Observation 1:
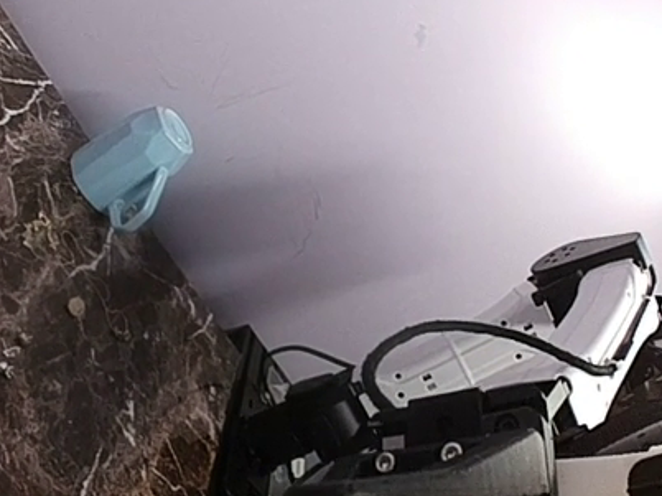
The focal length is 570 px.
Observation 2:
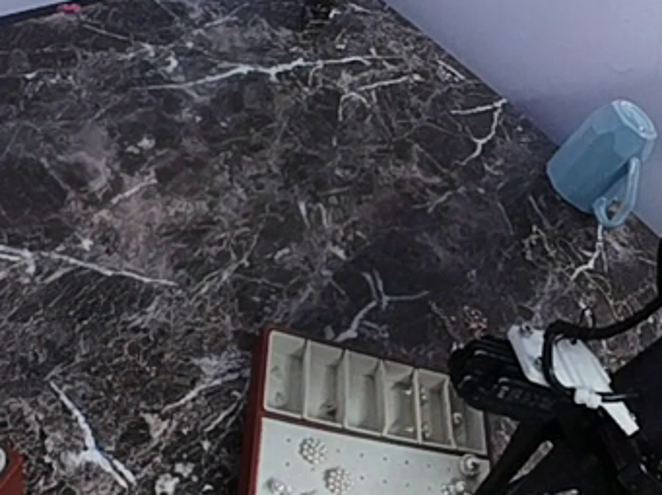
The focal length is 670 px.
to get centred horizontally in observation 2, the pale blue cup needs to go left.
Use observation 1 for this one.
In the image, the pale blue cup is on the left.
